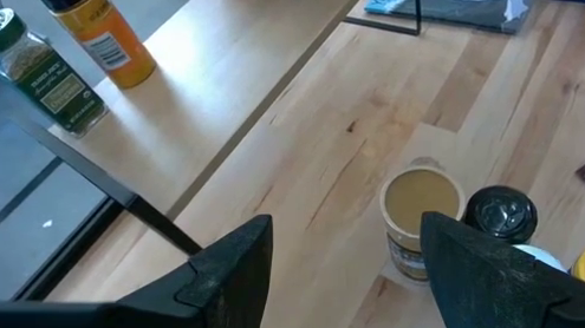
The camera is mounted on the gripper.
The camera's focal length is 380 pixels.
Turning the picture 90 degrees anticlockwise into portrait, which half would hold the black-lidded orange jar, the bottom or top?
1. top
2. bottom

2.

Which direction, right or left, would the black-lidded orange jar travel in this view if relocated farther from the gripper on the same side?
1. left
2. right

1.

